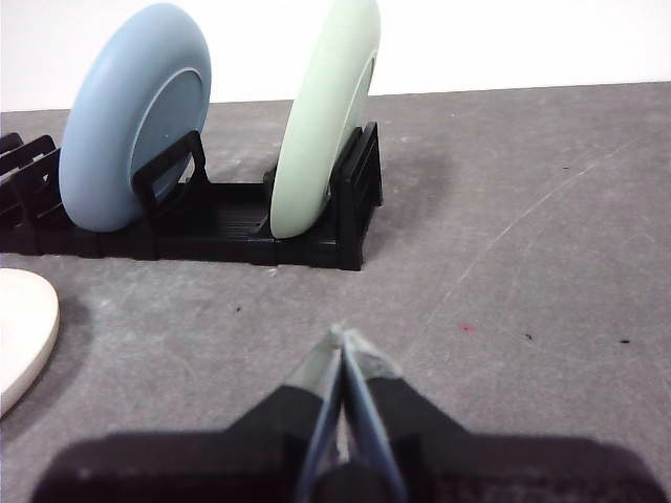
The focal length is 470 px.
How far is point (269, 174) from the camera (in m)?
0.357
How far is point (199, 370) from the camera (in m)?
0.296
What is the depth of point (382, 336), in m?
0.303
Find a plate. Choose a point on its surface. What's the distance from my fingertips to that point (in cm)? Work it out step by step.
Where the fingertips would meet: pixel (343, 341), depth ≈ 13.4 cm
Plate: pixel (143, 96), depth ≈ 33.5 cm
Forward = object depth - fingertip depth = 33.5 - 13.4 = 20.1 cm
Right of the fingertips ≈ -14.2 cm
Down from the fingertips ≈ -13.4 cm
Distance = sqrt(forward^2 + right^2 + down^2) = sqrt(20.1^2 + (-14.2)^2 + (-13.4)^2) = 28.0 cm
